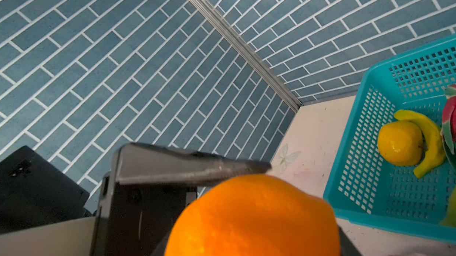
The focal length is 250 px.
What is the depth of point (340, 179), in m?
0.449
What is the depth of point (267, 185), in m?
0.079
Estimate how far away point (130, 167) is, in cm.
12.3
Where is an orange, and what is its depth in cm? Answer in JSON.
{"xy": [253, 250], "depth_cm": 6.5}
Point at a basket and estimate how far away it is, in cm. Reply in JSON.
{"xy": [376, 194], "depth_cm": 46.5}
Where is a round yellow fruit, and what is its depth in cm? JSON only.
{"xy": [401, 144], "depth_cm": 43.7}
